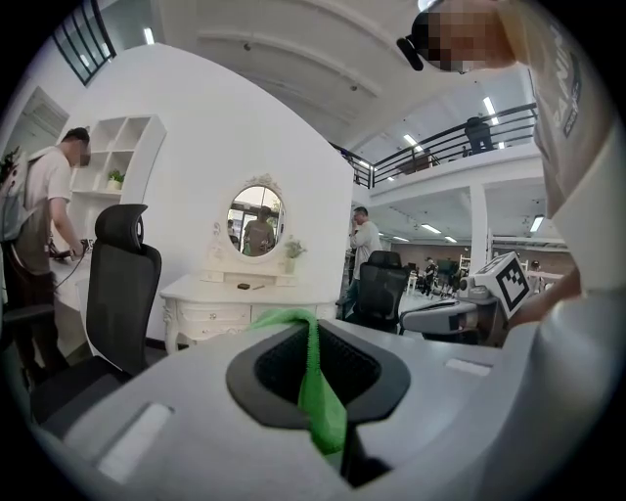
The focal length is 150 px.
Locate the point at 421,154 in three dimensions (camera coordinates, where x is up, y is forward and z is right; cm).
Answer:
(208.7, 251.9, 246.8)

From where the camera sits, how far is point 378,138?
4.030 metres

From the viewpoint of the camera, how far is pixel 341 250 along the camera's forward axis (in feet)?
4.967

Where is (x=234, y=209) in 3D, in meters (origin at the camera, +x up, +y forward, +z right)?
(0.290, 1.057, -0.598)

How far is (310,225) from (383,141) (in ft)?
16.576

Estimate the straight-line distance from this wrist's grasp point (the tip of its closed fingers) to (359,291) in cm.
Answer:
158.8

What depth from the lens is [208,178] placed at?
94.3 cm

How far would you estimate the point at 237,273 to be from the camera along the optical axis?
0.997 m

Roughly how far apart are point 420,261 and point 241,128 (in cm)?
792.7

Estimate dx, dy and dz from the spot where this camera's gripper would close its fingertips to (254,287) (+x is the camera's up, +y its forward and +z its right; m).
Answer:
(-0.229, 0.870, -0.402)

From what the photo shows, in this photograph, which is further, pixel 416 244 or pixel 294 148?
pixel 416 244

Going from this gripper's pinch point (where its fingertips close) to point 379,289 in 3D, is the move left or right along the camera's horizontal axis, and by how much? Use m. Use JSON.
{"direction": "right", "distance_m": 0.712}

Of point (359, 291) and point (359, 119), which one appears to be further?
point (359, 119)

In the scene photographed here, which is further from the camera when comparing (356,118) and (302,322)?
(356,118)

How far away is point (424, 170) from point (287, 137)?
2.753 metres

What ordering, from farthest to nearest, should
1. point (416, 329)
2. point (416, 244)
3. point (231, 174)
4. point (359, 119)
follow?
point (416, 244) > point (359, 119) > point (231, 174) > point (416, 329)

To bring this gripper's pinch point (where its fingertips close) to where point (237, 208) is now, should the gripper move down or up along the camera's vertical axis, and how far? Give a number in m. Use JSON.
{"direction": "up", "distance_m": 0.353}

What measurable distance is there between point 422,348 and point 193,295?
92.4 centimetres

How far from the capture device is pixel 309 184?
130.6 cm

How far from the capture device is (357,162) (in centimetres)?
360.0

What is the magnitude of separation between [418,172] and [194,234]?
3.710m

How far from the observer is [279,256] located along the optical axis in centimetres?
121.2

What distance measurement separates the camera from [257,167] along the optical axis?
1.092 metres

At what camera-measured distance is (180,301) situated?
1.908 feet

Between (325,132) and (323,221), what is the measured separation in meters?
5.376

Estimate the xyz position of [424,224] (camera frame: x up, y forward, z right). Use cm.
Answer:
(73.8, 410.2, 373.7)

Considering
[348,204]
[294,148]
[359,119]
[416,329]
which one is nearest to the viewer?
[416,329]
